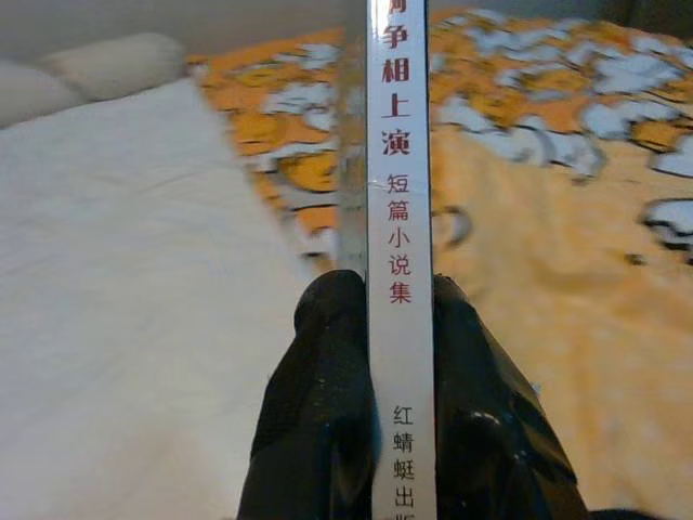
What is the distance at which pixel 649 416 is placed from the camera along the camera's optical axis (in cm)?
27.9

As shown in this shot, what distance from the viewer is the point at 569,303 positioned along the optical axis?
1.147 feet

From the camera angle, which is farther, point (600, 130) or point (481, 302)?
point (600, 130)

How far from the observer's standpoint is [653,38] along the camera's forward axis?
86.9 centimetres

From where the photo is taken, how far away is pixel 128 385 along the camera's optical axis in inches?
13.96

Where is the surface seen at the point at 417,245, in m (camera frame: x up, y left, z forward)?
(0.003, -0.011, 0.070)

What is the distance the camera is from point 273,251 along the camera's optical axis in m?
0.469

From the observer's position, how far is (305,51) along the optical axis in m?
1.058

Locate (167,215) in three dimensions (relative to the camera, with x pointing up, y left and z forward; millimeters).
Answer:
(61, 231, 555)

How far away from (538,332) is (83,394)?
358 mm

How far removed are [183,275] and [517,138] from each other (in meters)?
0.455

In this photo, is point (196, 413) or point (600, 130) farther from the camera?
point (600, 130)

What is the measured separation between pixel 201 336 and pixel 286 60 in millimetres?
827

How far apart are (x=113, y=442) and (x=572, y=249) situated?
0.391 metres

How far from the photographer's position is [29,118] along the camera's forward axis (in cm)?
91.0

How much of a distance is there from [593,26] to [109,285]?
109.1 centimetres

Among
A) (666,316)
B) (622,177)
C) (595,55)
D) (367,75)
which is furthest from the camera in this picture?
(595,55)

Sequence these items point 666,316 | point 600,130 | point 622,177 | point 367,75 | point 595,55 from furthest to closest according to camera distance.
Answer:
point 595,55
point 600,130
point 622,177
point 666,316
point 367,75

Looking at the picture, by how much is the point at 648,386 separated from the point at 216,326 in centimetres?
33.5

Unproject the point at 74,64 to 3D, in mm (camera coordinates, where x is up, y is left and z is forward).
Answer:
(431, 598, 947)

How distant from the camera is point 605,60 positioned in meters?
0.820

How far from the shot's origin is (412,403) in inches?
2.61

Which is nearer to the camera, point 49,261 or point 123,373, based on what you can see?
point 123,373
